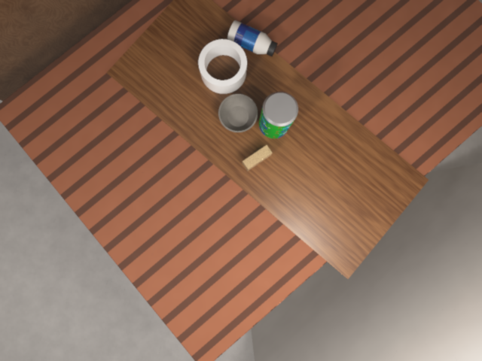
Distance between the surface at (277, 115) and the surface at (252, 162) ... 4.7 inches
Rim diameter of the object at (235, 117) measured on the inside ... 3.0 inches
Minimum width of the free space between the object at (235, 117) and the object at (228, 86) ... 0.6 inches
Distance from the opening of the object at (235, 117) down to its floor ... 1.0 inches
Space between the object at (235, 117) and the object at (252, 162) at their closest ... 1.9 inches
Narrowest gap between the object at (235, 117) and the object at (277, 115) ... 0.2 inches
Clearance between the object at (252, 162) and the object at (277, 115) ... 0.9 inches
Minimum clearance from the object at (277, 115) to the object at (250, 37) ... 4.4 inches
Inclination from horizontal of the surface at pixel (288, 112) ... 0 deg
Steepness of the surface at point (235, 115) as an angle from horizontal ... 0 deg
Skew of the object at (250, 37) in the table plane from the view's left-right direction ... 25 deg
